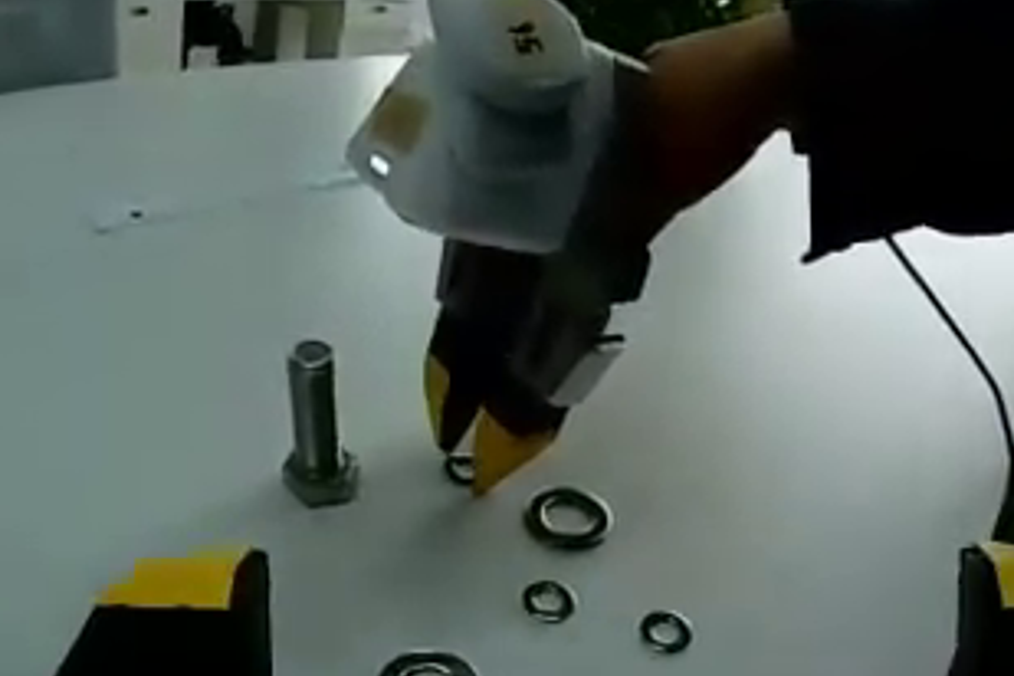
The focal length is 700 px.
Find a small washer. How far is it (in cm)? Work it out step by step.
Pixel: (559, 497)
Edges: (526, 518), (612, 518)
Size in the image = 612 − 526 = 86 px
Actual size ≈ 3.6 cm
Distance = focal length × actual size / size in the image = 700 × 3.6 / 86 = 29.3 cm
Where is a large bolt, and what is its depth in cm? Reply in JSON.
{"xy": [316, 470], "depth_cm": 25.3}
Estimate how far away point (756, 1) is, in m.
0.898
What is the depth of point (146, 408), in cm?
27.6
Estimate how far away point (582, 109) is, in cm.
18.2
